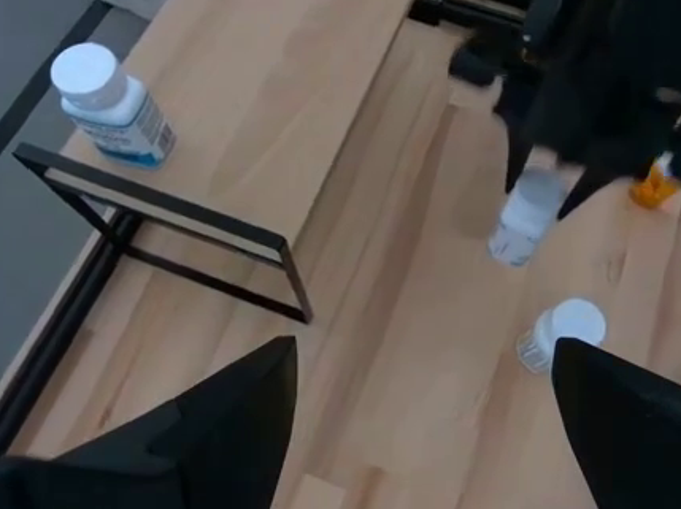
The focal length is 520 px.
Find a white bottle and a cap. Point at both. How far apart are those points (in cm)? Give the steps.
White bottle: at (110, 107), depth: about 32.3 cm
Cap: at (86, 72), depth: about 31.1 cm
Gap across the image: about 1.9 cm
Depth gap = 32.3 - 31.1 = 1.2 cm
Straight-line distance = sqrt(gap across the image^2 + depth gap^2) = sqrt(1.9^2 + 1.2^2) = 2.2 cm
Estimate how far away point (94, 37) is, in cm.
169.8
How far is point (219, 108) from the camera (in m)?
0.399
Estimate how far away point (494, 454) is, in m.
0.462
